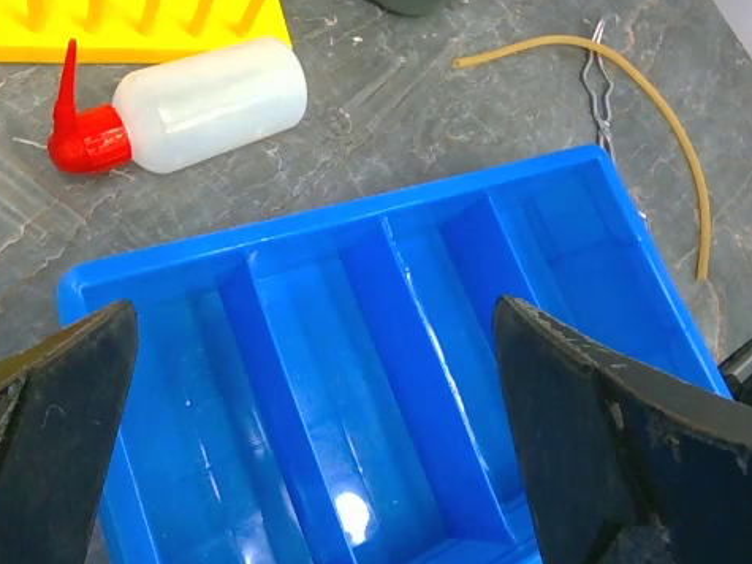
distance from fingertips to the blue divided bin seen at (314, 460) = 6.4 inches.
fingertips to the bottle = 8.6 inches.
